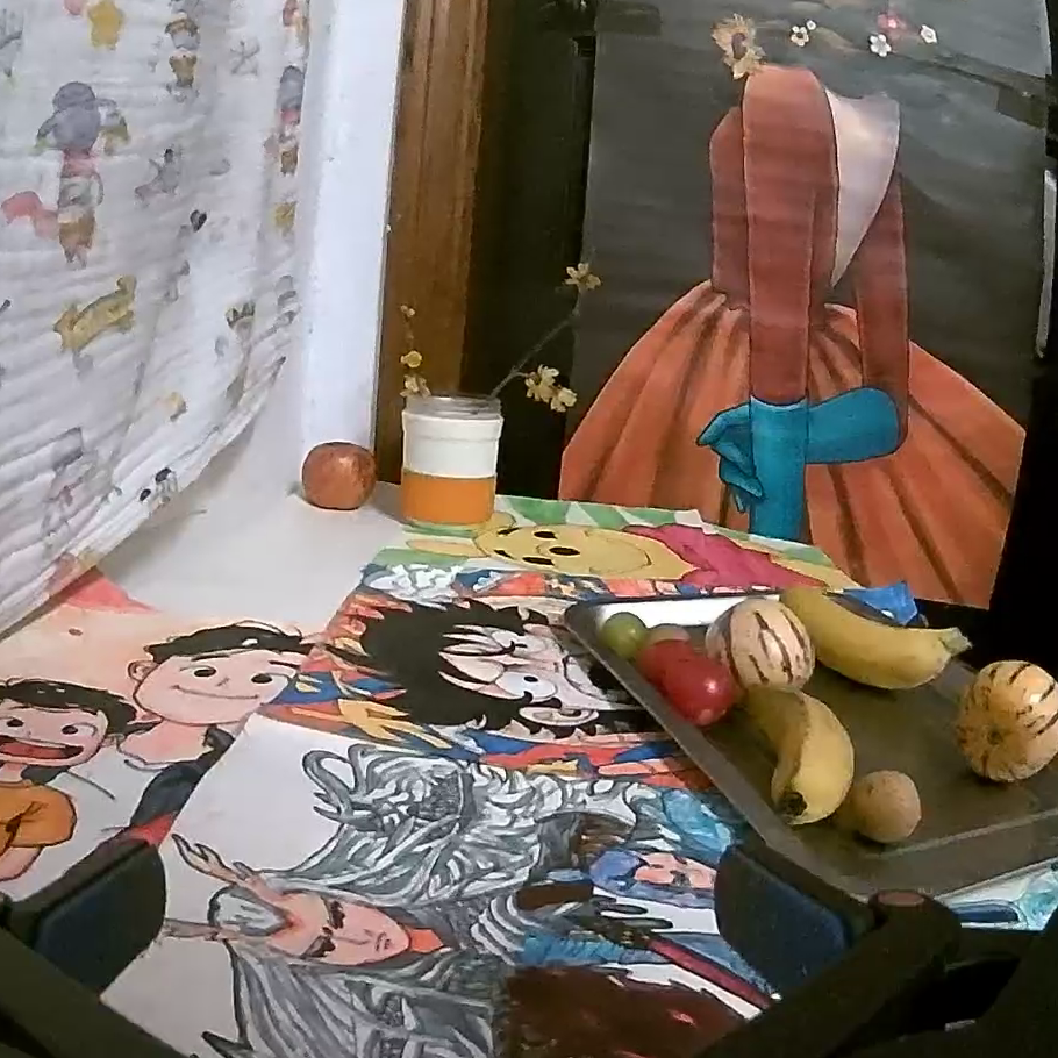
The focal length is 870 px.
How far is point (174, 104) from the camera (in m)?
0.377
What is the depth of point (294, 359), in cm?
73.8
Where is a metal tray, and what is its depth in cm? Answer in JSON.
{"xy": [984, 831], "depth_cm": 28.4}
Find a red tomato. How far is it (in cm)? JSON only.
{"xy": [699, 685], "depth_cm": 36.9}
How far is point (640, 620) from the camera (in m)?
0.453
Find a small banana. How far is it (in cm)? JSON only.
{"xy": [809, 743], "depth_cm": 29.4}
